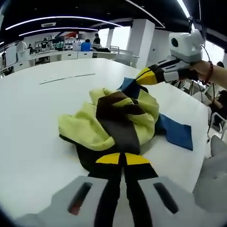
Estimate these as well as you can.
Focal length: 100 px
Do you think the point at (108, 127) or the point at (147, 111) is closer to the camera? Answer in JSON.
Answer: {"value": "point at (108, 127)"}
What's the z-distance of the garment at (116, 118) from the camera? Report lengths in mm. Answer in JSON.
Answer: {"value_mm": 156}
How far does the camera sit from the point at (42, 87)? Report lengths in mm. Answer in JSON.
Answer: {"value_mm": 318}
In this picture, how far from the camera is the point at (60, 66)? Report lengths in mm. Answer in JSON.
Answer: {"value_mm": 577}
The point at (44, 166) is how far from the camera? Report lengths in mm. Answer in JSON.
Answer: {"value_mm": 116}
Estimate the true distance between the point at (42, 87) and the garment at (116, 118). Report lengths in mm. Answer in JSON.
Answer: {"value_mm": 355}
